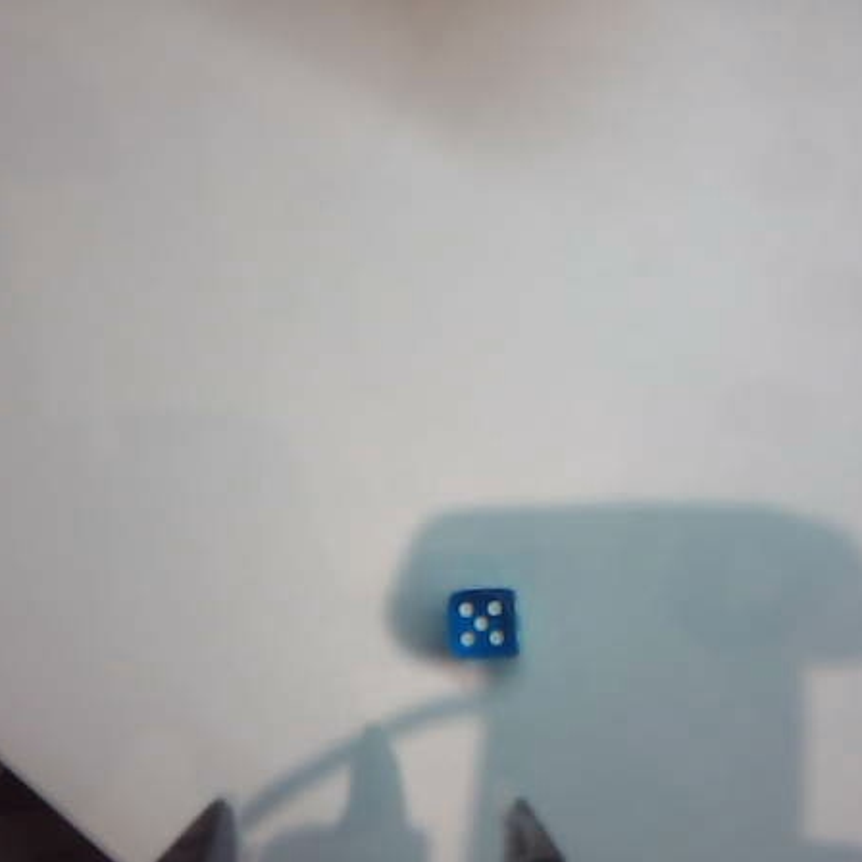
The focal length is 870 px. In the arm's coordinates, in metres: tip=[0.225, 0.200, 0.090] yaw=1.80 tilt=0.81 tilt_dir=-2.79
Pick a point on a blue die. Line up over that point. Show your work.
Blue die: at (483, 630)
Going straight down, the gripper lands at: (449, 755)
Error right in the picture ≈ 0.007 m
Error up in the picture ≈ 0.021 m
Picture right, in the arm's axes = (cos(yaw), sin(yaw)) = (cos(1.80), sin(1.80)) = (-0.227, 0.974)
Picture up, in the arm's axes = (-sin(yaw), cos(yaw)) = (-0.974, -0.227)
Move = error right × picture right + error up × picture up = 0.007 × (-0.227, 0.974) + 0.021 × (-0.974, -0.227) = (-0.022, 0.002) m
Target = tip + move = (0.225, 0.200) + (-0.022, 0.002) = (0.203, 0.202) m
Length of the move = √((-0.022)² + 0.002²) = 0.022 m
Lined up before the move (within 0.02 m)? 0.022 ≥ 0.02, so no
